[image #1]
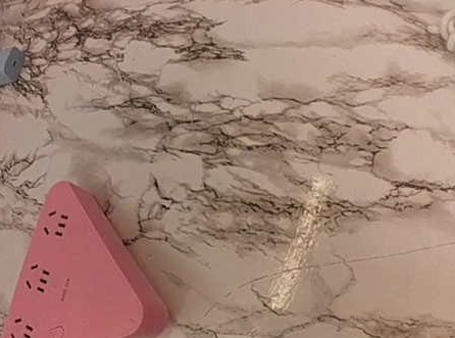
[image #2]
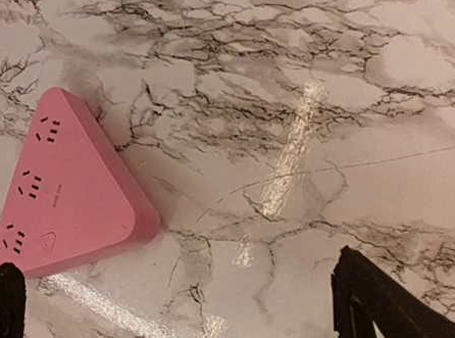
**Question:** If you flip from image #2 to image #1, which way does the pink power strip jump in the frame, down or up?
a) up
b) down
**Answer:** b

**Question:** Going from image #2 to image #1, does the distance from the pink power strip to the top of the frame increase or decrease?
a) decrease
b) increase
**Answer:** b

